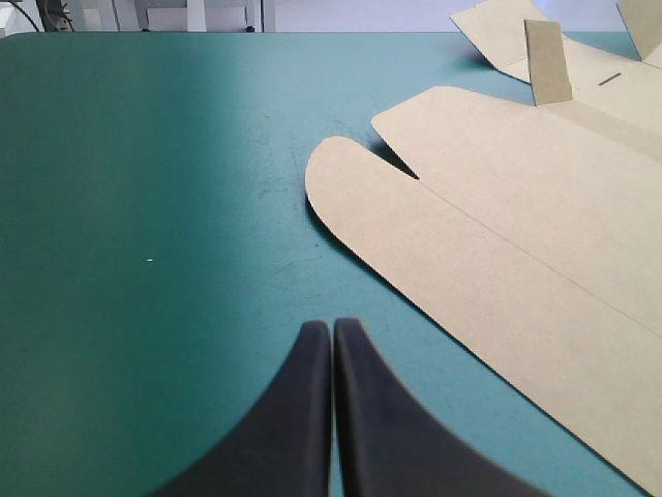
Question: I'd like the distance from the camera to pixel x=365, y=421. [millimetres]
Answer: 76 mm or so.

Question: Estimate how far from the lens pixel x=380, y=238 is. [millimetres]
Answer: 397 mm from the camera.

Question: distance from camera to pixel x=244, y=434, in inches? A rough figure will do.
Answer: That's 3 in.

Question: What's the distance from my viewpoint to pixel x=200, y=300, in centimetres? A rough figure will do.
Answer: 34 cm from the camera.

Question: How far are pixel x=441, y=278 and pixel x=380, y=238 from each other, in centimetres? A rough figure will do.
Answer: Just about 6 cm.

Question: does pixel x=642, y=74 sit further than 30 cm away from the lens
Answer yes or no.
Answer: yes

